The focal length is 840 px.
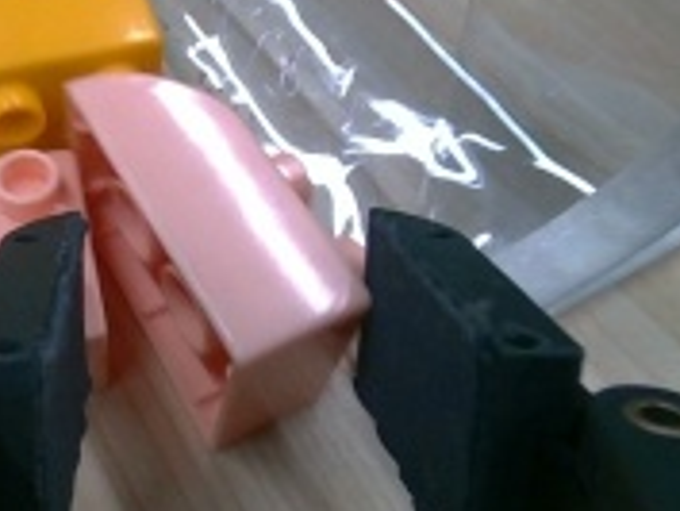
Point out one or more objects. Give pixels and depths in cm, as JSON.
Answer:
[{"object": "orange brick", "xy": [44, 48], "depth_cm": 11.3}, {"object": "curved pink brick", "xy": [217, 263], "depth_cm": 8.7}]

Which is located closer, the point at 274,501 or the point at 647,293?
the point at 274,501

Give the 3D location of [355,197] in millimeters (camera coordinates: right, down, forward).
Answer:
(2, -10, 151)

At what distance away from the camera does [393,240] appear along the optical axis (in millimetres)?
91

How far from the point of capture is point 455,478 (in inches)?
3.09

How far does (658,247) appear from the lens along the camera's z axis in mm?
156

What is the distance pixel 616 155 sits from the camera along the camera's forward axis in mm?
168

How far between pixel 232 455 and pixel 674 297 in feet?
0.263

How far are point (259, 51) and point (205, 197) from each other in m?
0.082

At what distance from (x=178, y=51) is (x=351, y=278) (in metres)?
0.086

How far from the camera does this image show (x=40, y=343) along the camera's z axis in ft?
0.222

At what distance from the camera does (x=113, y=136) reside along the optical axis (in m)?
0.091

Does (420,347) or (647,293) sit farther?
(647,293)

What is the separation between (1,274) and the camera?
7.8 centimetres

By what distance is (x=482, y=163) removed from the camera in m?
0.161

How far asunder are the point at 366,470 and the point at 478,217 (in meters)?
0.051

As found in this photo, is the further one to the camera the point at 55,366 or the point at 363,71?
the point at 363,71

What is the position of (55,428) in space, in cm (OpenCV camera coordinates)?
(-2.5, 1.5, 7.1)
